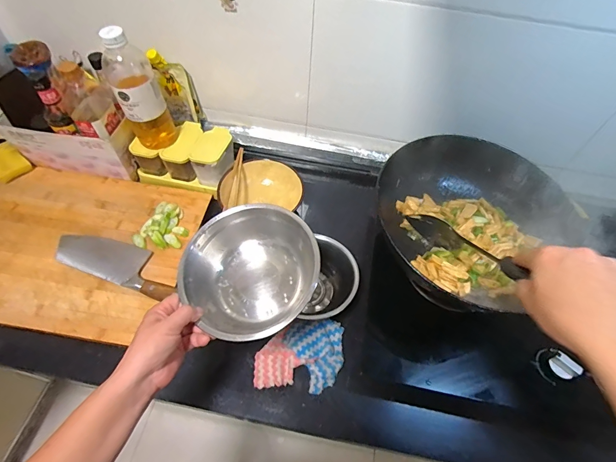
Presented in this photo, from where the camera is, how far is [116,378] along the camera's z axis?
37.6cm

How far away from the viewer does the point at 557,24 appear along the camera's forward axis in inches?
23.30

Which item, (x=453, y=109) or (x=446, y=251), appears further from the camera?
(x=453, y=109)

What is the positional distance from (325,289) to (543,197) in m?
0.397

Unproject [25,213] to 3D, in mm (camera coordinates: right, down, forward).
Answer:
(-583, -39, 728)

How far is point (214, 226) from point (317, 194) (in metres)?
0.386

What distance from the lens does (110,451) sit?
369mm

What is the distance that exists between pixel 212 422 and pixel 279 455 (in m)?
0.242

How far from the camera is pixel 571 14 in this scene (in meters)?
0.578

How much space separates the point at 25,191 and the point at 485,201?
3.122 ft

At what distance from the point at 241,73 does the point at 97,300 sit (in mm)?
606

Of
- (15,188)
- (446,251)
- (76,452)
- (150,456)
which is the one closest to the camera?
(76,452)

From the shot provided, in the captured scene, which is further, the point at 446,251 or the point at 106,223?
the point at 106,223

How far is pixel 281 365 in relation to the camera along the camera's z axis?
2.024ft

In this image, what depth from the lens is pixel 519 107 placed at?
708mm

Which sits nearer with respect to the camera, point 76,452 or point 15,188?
point 76,452

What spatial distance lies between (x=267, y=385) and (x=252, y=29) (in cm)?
75.1

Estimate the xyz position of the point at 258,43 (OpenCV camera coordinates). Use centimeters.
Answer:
(-11.7, -45.0, 80.9)

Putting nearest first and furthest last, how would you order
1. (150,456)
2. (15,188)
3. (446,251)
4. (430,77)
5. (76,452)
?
(76,452) < (446,251) < (430,77) < (15,188) < (150,456)

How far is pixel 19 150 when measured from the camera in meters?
0.740

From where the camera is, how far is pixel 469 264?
21.67 inches

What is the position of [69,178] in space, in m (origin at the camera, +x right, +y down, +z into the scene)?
(-0.524, -0.119, 0.768)

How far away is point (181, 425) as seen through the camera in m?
1.199
